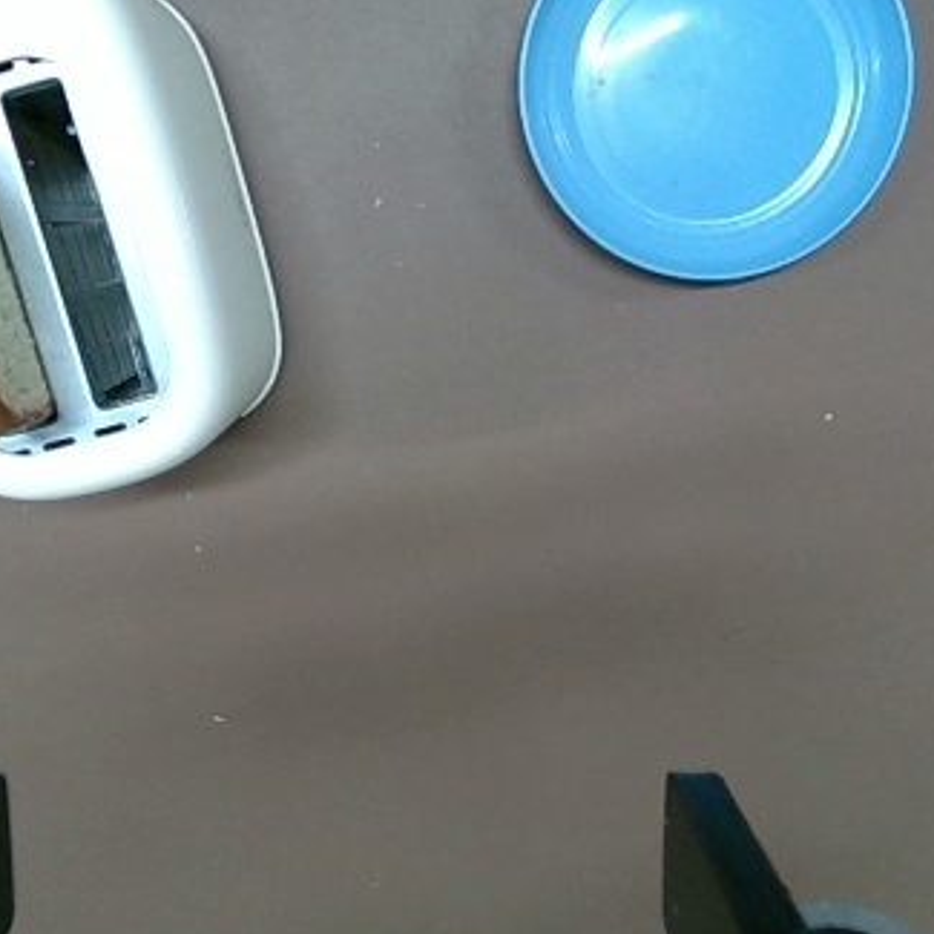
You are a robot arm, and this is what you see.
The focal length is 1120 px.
(1) Is the toaster closer to the image's left edge than to its right edge?
Solution: yes
(2) Which side border of the image, right or left, has less space between it and the toaster?
Solution: left
